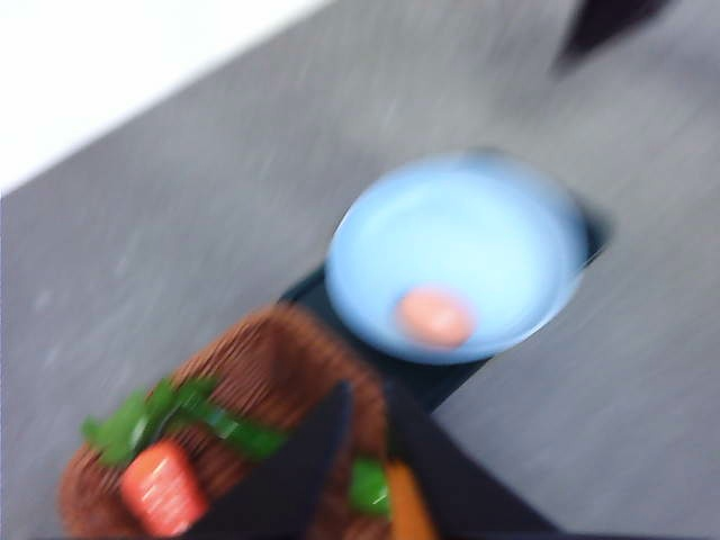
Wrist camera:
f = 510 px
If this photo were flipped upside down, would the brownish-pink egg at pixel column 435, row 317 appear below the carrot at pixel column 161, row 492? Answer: Yes
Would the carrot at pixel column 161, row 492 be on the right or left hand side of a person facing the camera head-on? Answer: Right
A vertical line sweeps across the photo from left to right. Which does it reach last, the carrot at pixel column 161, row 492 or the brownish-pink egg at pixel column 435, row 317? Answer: The brownish-pink egg
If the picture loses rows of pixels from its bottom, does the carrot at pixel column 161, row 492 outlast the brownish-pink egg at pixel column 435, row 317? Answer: No
